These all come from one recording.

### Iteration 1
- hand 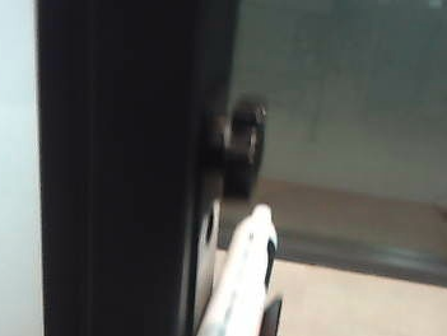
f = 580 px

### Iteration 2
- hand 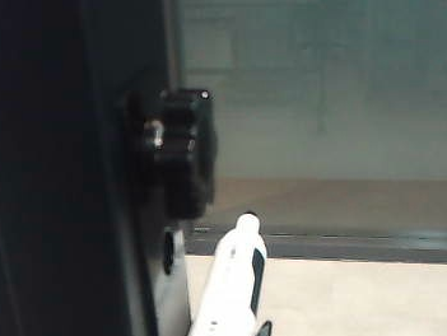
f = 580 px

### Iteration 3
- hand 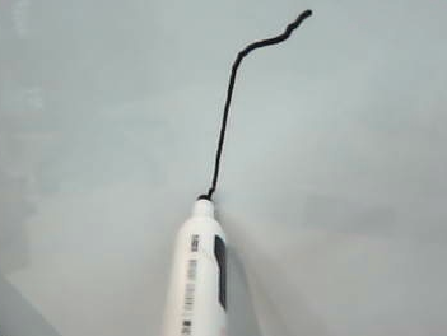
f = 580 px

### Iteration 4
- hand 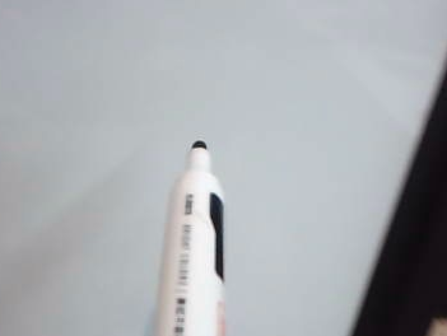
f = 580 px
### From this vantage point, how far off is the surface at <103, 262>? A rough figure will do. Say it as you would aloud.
Thirty-one centimetres

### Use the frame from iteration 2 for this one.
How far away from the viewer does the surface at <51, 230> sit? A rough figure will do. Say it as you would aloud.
Nine centimetres

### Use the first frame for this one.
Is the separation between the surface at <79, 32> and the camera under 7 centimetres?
Nope

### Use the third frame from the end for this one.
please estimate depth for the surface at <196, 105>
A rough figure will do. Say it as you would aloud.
Nine centimetres

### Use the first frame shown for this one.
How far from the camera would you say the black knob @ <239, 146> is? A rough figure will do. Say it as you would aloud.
Twelve centimetres

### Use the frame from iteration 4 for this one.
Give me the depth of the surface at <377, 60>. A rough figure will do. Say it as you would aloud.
Twenty-six centimetres

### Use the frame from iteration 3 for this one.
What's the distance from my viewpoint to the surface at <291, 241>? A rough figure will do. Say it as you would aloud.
Seventeen centimetres

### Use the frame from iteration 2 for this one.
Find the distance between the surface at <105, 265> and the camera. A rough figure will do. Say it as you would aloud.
Nine centimetres

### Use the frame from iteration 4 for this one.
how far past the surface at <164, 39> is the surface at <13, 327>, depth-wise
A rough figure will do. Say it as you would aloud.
Seven centimetres

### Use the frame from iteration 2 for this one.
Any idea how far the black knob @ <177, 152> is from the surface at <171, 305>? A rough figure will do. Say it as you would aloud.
Four centimetres

